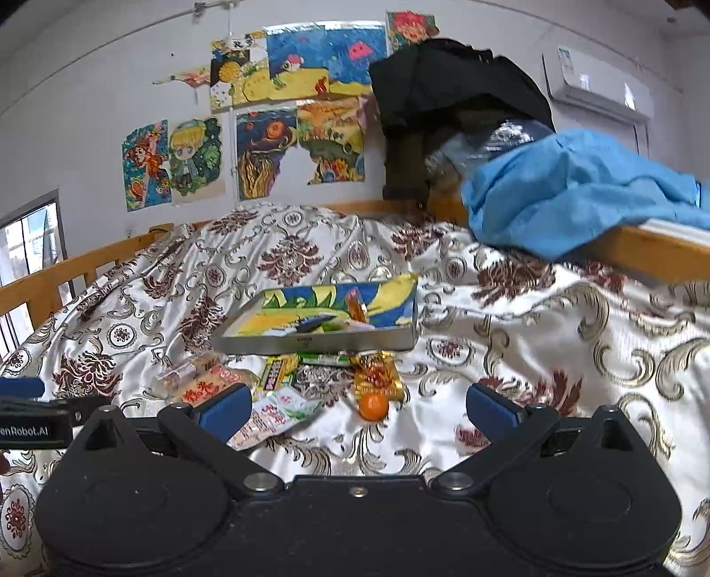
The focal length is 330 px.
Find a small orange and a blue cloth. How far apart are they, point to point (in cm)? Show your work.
Small orange: pixel (373, 405), depth ≈ 36.5 cm
Blue cloth: pixel (553, 193), depth ≈ 48.4 cm
Gap in the image plane ≈ 44.8 cm
Depth gap = 48.4 - 36.5 = 11.9 cm
Straight-line distance = sqrt(gap in the image plane^2 + depth gap^2) = sqrt(44.8^2 + 11.9^2) = 46.4 cm
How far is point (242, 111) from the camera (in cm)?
115.4
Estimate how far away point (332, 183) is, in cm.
130.6
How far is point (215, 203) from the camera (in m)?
1.26
